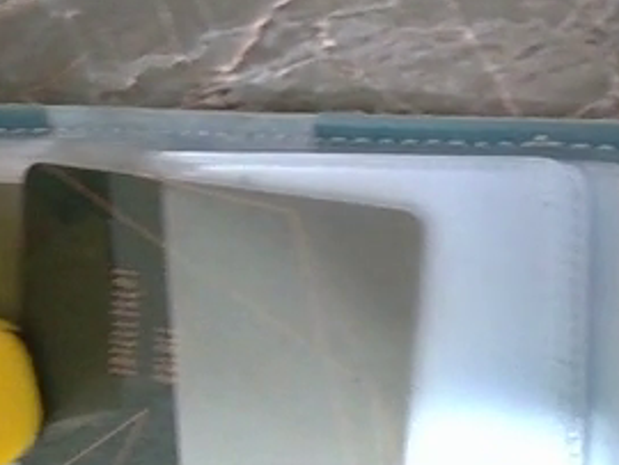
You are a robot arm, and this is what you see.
> depth from camera for pixel (546,337)
(in millimeters)
105 millimeters
> Work out how far pixel (186,211) is from the camera's viewpoint. (in millimeters)
121 millimeters
> Give me the range from the camera to pixel (370,140). (in millimeters)
114 millimeters
> Estimate the true distance between pixel (212,188) and pixel (370,140). (in millimeters)
22 millimeters
> What's the depth to pixel (429,72)? (in millimeters)
112 millimeters
> What is the direct line distance between pixel (232,262) and pixel (429,72)? (in millimeters)
36 millimeters
